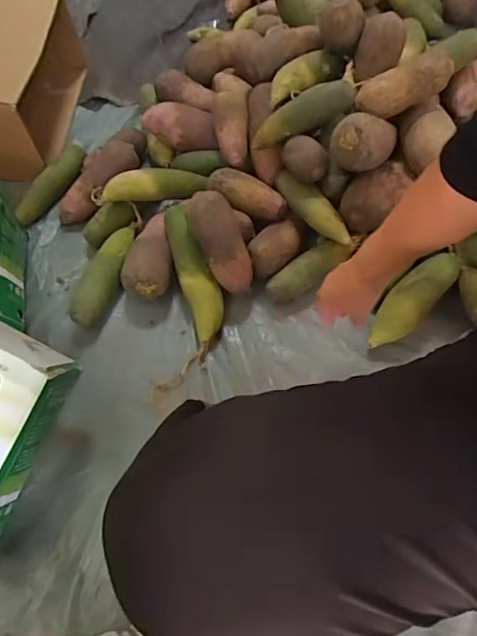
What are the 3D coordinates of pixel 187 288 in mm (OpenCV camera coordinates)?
(-80, -46, 716)

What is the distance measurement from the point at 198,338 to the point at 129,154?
365 mm

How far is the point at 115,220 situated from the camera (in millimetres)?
802

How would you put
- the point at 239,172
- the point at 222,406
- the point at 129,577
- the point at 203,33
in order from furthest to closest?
the point at 203,33
the point at 239,172
the point at 222,406
the point at 129,577

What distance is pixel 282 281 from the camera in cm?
71.0

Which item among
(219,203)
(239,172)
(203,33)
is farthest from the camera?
(203,33)

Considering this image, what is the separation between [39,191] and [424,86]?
675 millimetres

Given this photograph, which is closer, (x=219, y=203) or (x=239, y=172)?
(x=219, y=203)

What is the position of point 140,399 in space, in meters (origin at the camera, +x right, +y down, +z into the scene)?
(-0.143, 0.120, 0.671)

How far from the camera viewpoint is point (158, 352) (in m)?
0.706

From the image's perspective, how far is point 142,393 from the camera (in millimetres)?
674

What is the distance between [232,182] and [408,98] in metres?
0.296

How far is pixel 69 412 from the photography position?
0.654m

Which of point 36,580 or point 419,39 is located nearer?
point 36,580

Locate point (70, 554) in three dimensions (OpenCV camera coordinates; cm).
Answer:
(-21.5, 30.2, 58.3)

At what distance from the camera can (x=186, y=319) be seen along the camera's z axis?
0.744 meters

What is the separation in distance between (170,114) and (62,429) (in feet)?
1.896

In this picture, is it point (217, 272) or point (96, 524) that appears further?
point (217, 272)

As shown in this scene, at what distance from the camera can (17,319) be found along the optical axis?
2.208 ft

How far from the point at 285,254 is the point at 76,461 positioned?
0.438m

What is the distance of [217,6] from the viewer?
3.795ft

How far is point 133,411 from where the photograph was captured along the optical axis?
2.168 ft

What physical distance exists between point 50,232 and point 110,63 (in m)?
0.522
